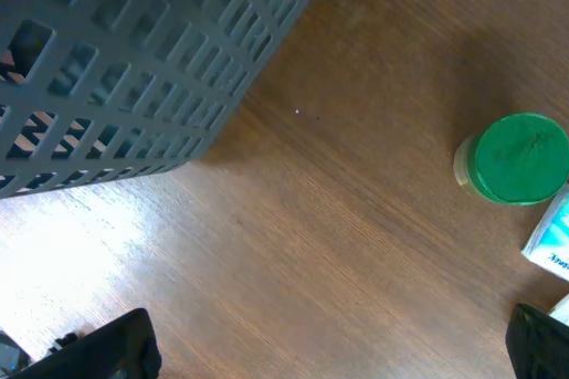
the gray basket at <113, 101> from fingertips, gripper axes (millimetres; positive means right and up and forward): (-116, 36, 120)
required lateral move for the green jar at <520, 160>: right
